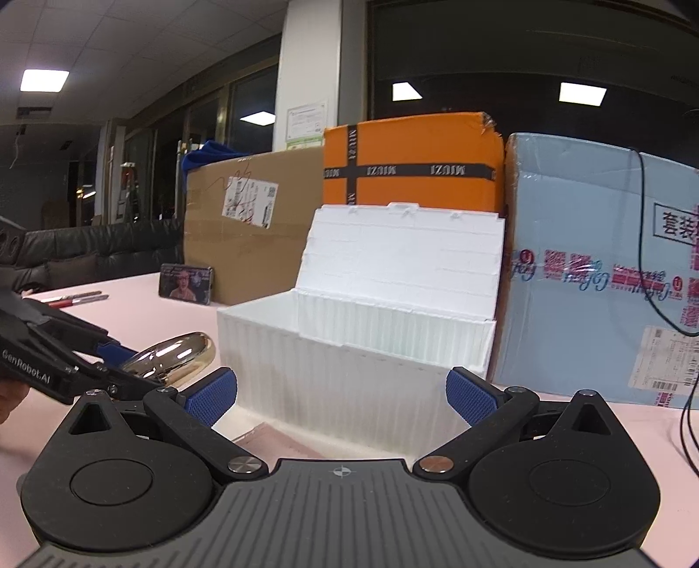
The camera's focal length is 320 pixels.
distance camera the phone near (187, 284) 25.0 in
The point at (337, 130) closer than the box near (350, 350)? no
Determine the distance from the phone near (187, 284) to the box near (350, 350). 21.4 in
